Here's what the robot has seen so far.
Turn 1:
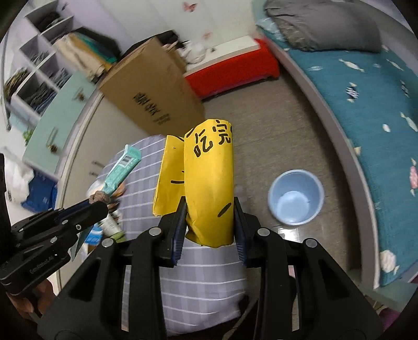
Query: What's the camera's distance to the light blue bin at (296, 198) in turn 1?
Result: 79.8 cm
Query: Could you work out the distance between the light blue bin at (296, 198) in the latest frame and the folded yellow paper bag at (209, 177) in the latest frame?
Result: 87.4 cm
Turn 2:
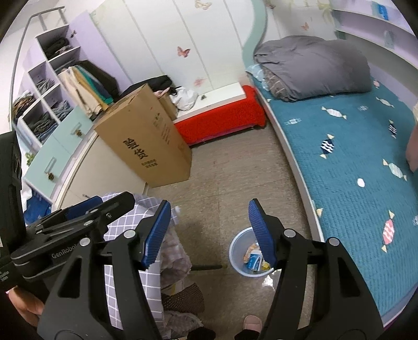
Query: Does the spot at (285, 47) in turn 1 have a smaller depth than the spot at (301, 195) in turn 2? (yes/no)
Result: no
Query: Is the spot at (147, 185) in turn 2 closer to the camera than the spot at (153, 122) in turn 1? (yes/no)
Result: no
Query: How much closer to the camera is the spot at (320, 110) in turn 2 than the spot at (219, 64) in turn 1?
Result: 36.8 cm
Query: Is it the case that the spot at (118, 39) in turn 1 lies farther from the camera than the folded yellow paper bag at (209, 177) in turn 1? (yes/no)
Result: yes
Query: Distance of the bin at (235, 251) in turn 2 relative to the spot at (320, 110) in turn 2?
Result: 92.1 cm
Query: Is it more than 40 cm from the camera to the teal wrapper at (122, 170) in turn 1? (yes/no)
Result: no
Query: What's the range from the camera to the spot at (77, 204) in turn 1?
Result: 12.1 cm
